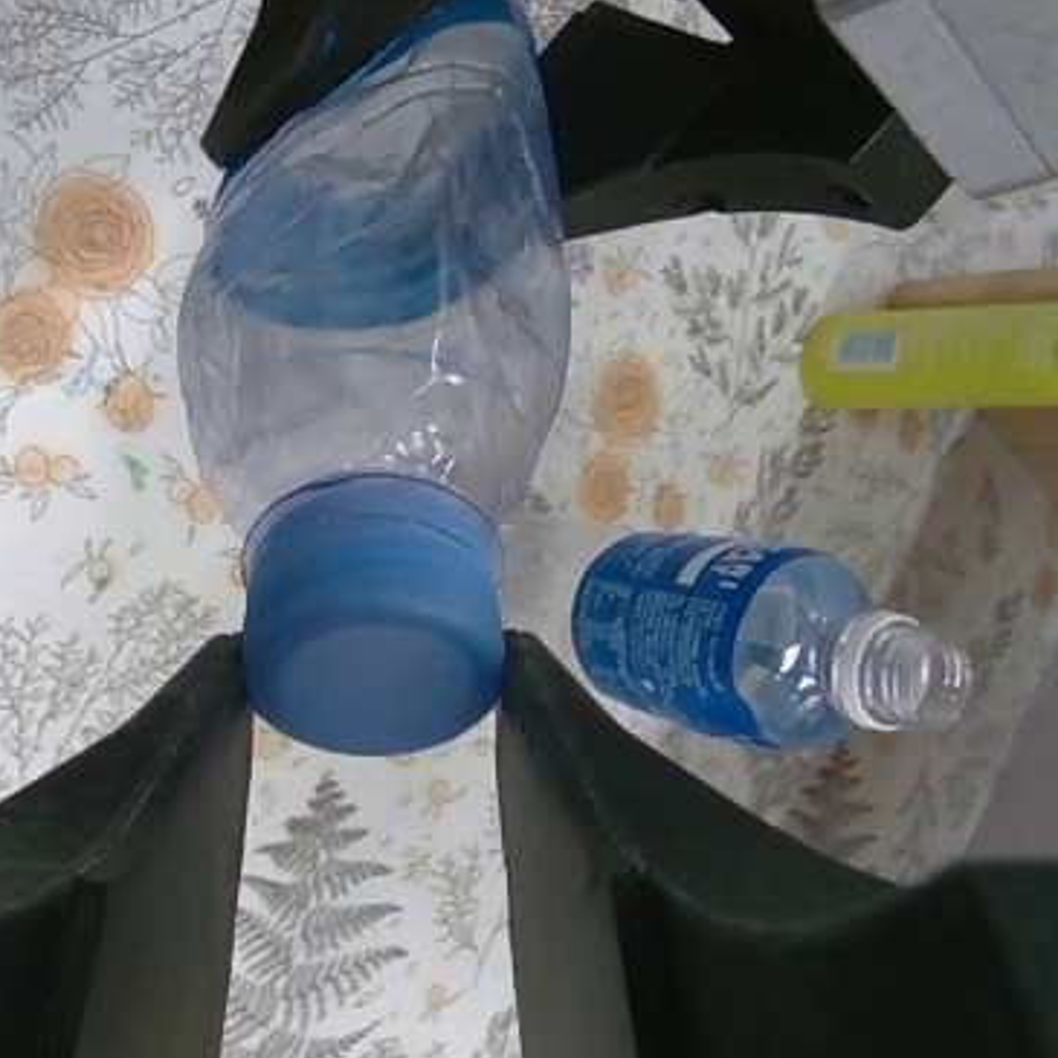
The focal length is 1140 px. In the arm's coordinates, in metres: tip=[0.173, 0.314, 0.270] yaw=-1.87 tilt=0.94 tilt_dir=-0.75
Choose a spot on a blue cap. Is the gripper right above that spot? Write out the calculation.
Blue cap: pixel (375, 604)
Going straight down, the gripper lands at: (376, 660)
Error right in the image ≈ -0.008 m
Error up in the image ≈ 0.009 m
Image right, in the arm's axes = (cos(yaw), sin(yaw)) = (cos(-1.87), sin(-1.87)) = (-0.295, -0.956)
Image up, in the arm's axes = (-sin(yaw), cos(yaw)) = (0.956, -0.295)
Move = error right × image right + error up × image up = -0.008 × (-0.295, -0.956) + 0.009 × (0.956, -0.295) = (0.011, 0.005) m
Target = tip + move = (0.173, 0.314) + (0.011, 0.005) = (0.184, 0.319) m
Distance to move = √(0.011² + 0.005²) = 0.012 m
Lined up (within 0.02 m)? 0.012 < 0.02, so yes
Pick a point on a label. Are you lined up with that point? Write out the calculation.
Label: pixel (659, 604)
Going straight down, the gripper lands at: (376, 660)
Error right in the image ≈ 0.165 m
Error up in the image ≈ -0.018 m (as if seen from straight overhead; perspective puts the point's pixel above the landing spot)
Image right, in the arm's axes = (cos(yaw), sin(yaw)) = (cos(-1.87), sin(-1.87)) = (-0.295, -0.956)
Image up, in the arm's axes = (-sin(yaw), cos(yaw)) = (0.956, -0.295)
Move = error right × image right + error up × image up = 0.165 × (-0.295, -0.956) + (-0.018) × (0.956, -0.295) = (-0.066, -0.152) m
Target = tip + move = (0.173, 0.314) + (-0.066, -0.152) = (0.107, 0.162) m
Distance to move = √((-0.066)² + (-0.152)²) = 0.166 m
Lined up (within 0.02 m)? 0.166 ≥ 0.02, so no
